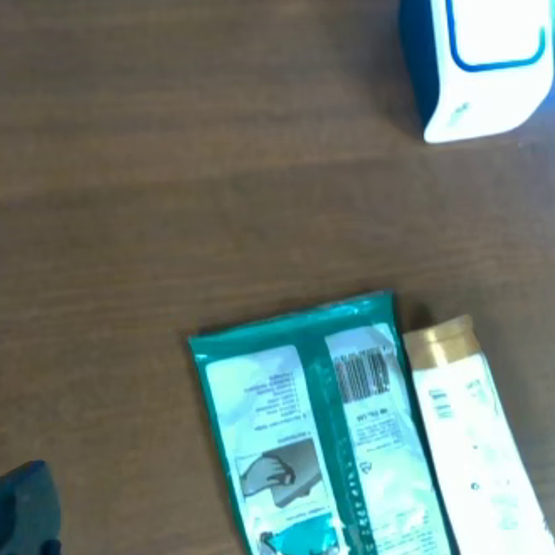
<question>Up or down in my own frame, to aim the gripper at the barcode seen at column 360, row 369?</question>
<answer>down</answer>
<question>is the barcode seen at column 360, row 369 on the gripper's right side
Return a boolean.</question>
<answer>true</answer>
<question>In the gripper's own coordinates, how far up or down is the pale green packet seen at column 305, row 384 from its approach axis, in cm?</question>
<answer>14.0 down</answer>
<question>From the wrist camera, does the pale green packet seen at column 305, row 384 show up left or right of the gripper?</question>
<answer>left</answer>
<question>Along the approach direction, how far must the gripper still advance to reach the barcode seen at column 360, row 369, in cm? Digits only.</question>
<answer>24.2</answer>
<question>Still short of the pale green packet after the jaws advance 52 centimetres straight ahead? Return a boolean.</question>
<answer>false</answer>
